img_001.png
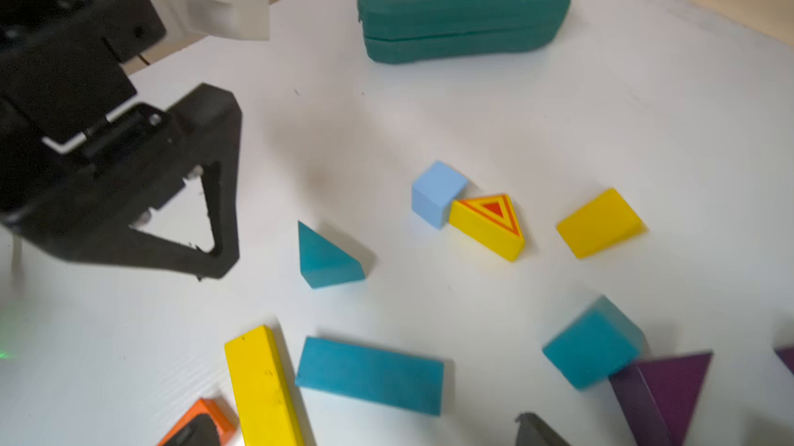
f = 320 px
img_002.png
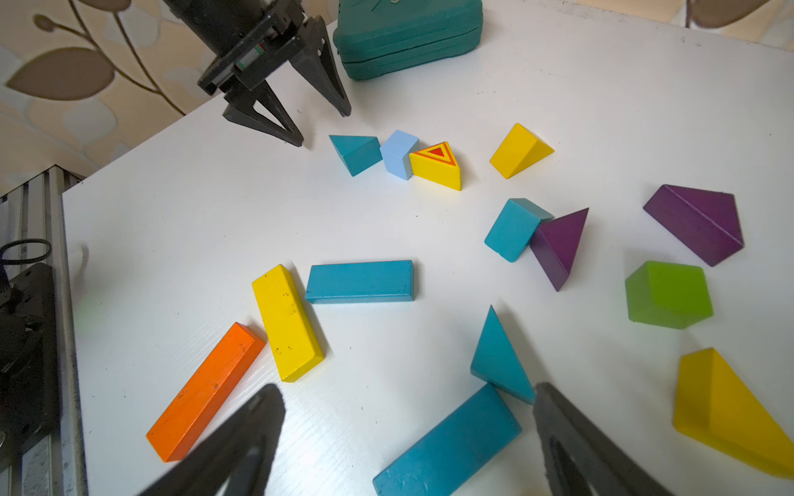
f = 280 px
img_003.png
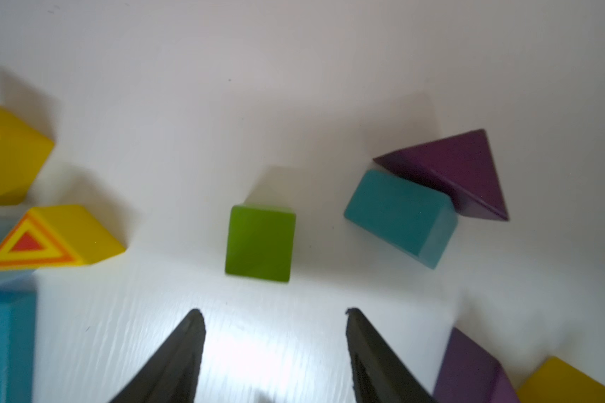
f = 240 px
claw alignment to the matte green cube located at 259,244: Left by 1 centimeter / up by 2 centimeters.
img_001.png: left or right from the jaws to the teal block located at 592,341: Right.
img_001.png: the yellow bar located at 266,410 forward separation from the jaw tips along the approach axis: 7 centimeters.
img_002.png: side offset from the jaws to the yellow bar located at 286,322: Left by 10 centimeters.
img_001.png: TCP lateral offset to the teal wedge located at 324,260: Left by 3 centimeters.
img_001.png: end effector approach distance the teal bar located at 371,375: 8 centimeters.
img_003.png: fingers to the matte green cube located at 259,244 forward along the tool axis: 2 centimeters.
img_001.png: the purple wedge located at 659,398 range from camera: 16 centimeters.
